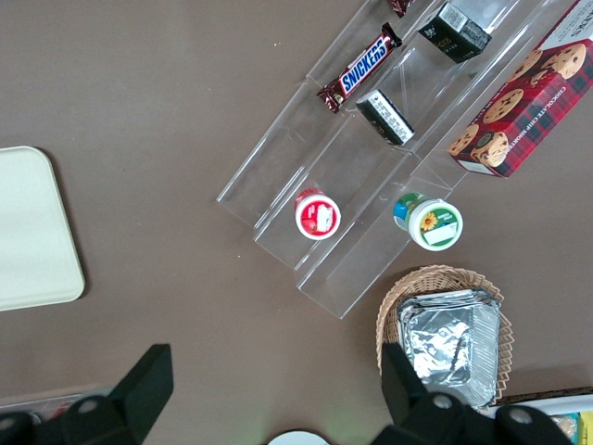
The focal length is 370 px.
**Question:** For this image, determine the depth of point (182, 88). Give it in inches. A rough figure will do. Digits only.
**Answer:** 22

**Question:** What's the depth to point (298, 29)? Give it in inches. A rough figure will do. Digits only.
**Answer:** 21

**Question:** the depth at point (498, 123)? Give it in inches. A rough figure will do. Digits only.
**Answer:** 15

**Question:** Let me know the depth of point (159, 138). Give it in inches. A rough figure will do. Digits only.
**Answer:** 22

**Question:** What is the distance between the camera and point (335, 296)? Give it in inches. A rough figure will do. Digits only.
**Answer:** 23

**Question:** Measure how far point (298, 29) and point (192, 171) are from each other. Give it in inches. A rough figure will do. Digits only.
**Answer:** 11

